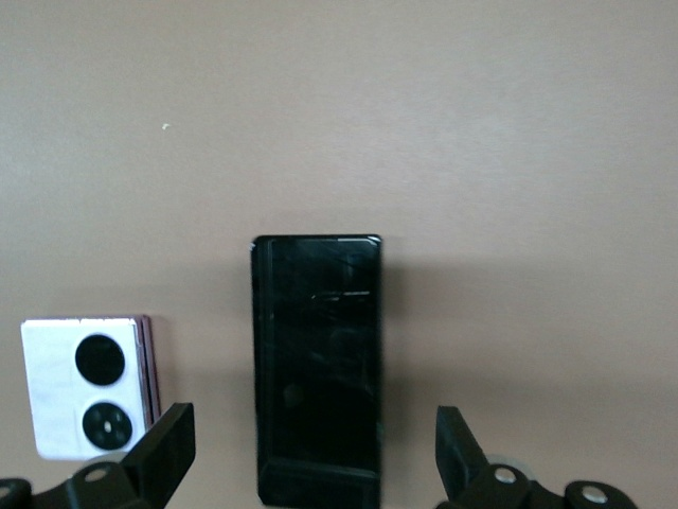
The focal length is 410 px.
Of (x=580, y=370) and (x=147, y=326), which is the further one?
(x=147, y=326)

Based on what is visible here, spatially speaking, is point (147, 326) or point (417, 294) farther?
point (147, 326)

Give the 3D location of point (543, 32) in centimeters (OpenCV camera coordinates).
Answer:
(9.8, -11.0, 19.7)

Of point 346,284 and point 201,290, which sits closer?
point 346,284

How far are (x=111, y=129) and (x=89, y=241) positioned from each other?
67 mm

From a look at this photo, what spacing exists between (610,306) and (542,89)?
0.114 m

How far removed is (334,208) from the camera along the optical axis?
0.221 meters

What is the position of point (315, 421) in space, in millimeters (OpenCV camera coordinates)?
(-15, 89, 224)

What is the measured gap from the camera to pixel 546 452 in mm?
219

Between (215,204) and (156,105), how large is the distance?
6.4 centimetres

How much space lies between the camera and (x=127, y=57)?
22.7 cm

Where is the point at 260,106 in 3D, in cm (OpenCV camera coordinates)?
(-4.4, -8.2, 22.0)

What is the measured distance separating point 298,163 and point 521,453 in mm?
198

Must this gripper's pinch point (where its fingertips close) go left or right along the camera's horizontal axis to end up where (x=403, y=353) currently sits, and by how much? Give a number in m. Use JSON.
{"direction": "right", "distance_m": 0.044}

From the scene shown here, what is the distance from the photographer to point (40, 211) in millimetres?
245

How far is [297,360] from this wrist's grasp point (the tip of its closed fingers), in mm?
60

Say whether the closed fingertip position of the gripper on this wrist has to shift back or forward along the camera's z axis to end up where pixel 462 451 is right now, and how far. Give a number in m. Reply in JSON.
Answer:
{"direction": "back", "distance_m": 0.047}

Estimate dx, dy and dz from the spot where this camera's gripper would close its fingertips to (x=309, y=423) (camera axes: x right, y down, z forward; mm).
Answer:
(-7, 28, 60)

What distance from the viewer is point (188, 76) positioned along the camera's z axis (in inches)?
8.80

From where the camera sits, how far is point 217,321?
0.238 metres

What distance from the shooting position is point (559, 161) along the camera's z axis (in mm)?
203

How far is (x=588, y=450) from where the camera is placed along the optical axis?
0.708ft

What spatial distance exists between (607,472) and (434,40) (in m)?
0.242

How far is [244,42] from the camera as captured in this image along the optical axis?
0.713 feet

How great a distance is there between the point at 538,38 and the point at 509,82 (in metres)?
0.024
